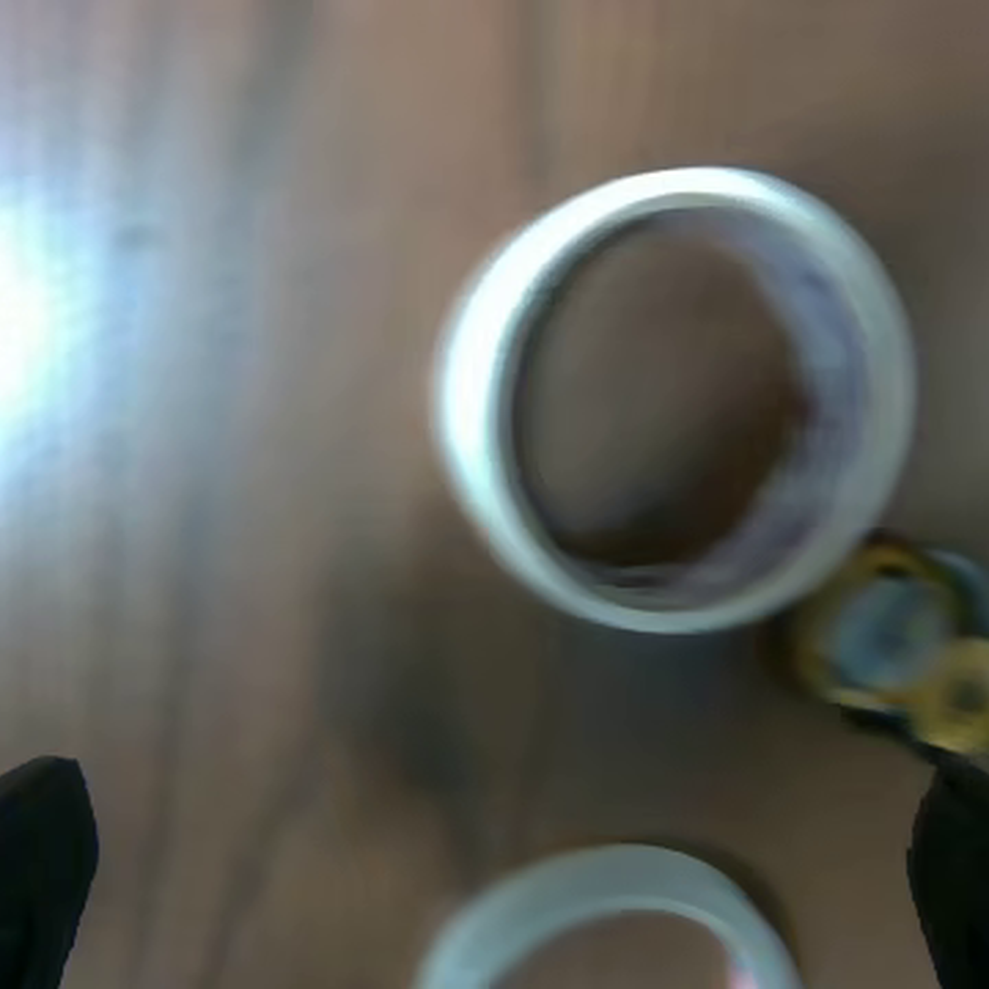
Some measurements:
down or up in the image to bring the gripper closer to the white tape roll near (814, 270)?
Up.

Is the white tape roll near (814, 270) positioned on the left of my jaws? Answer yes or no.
No.

